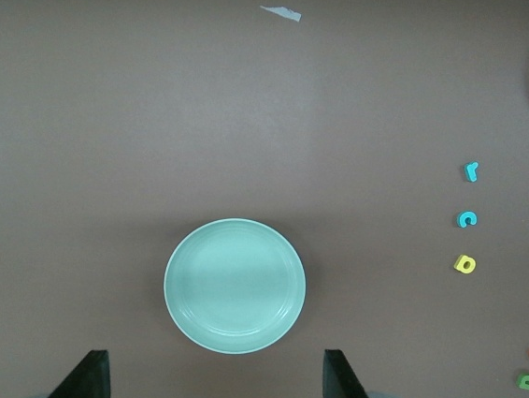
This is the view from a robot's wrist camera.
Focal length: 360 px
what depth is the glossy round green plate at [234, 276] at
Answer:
~52.2 centimetres
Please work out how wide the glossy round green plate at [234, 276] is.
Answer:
~19.5 centimetres
